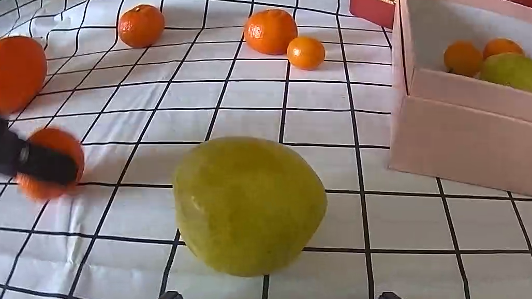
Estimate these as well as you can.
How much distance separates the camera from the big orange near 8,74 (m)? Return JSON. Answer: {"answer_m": 0.25}
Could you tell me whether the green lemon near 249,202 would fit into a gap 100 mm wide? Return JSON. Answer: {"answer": true}
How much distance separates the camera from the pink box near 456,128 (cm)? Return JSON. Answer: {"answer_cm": 19}
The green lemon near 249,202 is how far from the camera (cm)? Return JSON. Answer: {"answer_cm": 13}
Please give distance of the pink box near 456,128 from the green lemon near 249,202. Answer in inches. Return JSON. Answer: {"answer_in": 5}
